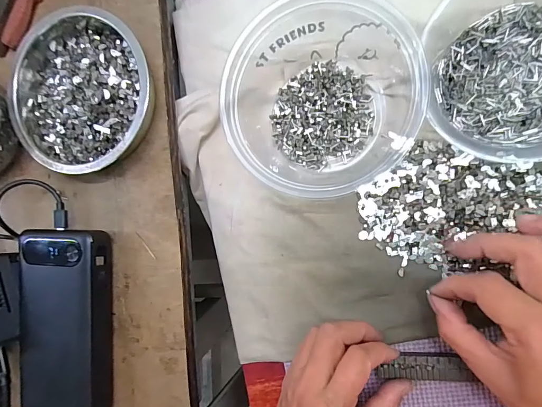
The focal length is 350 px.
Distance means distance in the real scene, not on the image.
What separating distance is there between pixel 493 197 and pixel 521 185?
20 mm

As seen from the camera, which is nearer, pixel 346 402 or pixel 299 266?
pixel 346 402

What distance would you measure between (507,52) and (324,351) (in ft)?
0.79

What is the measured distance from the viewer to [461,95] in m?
0.25

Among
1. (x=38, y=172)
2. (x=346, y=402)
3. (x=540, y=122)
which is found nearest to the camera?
(x=346, y=402)

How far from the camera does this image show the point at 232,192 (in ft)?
1.01

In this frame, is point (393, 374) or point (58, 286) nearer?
point (393, 374)

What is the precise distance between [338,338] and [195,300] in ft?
0.57

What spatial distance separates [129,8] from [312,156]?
19.4 cm

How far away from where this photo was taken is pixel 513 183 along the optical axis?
0.24 meters

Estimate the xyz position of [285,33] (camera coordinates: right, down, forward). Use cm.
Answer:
(1.3, -14.3, 30.9)

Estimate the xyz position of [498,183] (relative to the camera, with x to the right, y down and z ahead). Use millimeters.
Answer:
(161, -14, 243)

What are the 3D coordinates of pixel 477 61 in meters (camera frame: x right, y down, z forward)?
(0.146, -0.099, 0.251)

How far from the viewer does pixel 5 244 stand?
13.18 inches

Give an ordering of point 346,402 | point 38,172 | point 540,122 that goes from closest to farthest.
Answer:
1. point 346,402
2. point 540,122
3. point 38,172

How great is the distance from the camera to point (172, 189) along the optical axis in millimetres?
286

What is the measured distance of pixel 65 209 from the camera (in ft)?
1.00

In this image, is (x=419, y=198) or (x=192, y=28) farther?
(x=192, y=28)

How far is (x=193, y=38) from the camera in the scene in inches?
12.93

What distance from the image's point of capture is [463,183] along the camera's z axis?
0.814 feet

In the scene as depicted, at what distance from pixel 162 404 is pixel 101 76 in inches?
10.41

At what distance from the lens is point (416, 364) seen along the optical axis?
24.8 centimetres

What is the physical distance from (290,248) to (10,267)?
0.805 ft
